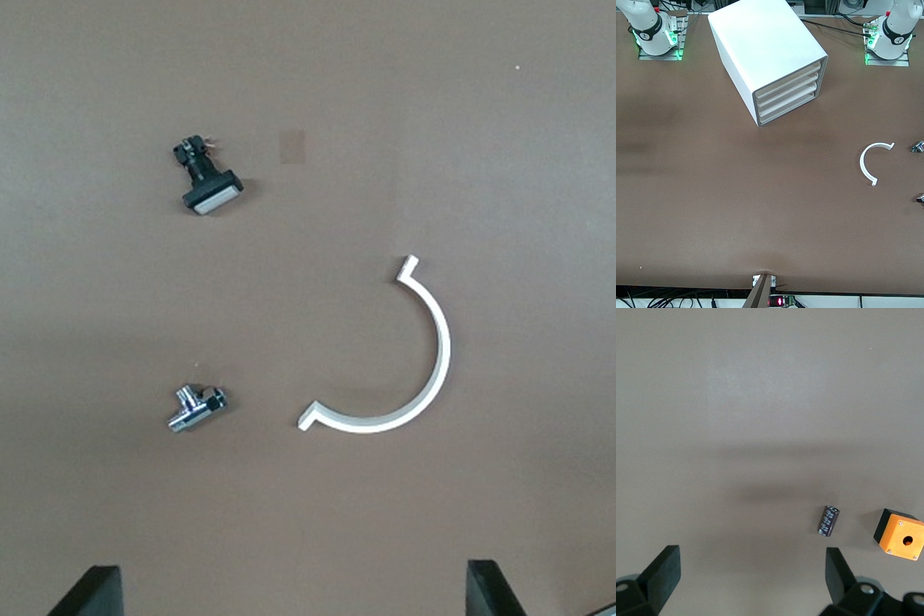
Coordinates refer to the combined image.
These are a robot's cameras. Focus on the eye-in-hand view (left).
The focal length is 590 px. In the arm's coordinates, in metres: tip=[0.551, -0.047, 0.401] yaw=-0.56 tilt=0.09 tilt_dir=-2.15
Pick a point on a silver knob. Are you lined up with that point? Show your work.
Silver knob: at (197, 407)
Spot straight below the gripper: (324, 344)
Offset right in the image ≈ -0.121 m
Offset up in the image ≈ -0.055 m
Image right, in the arm's axes = (cos(yaw), sin(yaw)) = (cos(-0.56), sin(-0.56)) = (0.847, -0.531)
Image up, in the arm's axes = (-sin(yaw), cos(yaw)) = (0.531, 0.847)
Move = offset right × image right + offset up × image up = -0.121 × (0.847, -0.531) + (-0.055) × (0.531, 0.847) = (-0.132, 0.018) m
Target = tip + move = (0.551, -0.047) + (-0.132, 0.018) = (0.419, -0.029) m
Length of the move = √((-0.132)² + 0.018²) = 0.133 m
Lined up (within 0.02 m)? 0.133 ≥ 0.02, so no
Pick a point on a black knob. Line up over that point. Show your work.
Black knob: at (207, 181)
Spot straight below the gripper: (324, 344)
Offset right in the image ≈ -0.100 m
Offset up in the image ≈ 0.151 m
Image right, in the arm's axes = (cos(yaw), sin(yaw)) = (cos(-0.56), sin(-0.56)) = (0.847, -0.531)
Image up, in the arm's axes = (-sin(yaw), cos(yaw)) = (0.531, 0.847)
Move = offset right × image right + offset up × image up = -0.100 × (0.847, -0.531) + 0.151 × (0.531, 0.847) = (-0.005, 0.181) m
Target = tip + move = (0.551, -0.047) + (-0.005, 0.181) = (0.546, 0.134) m
Length of the move = √((-0.005)² + 0.181²) = 0.181 m
Lined up before moving (within 0.02 m)? 0.181 ≥ 0.02, so no
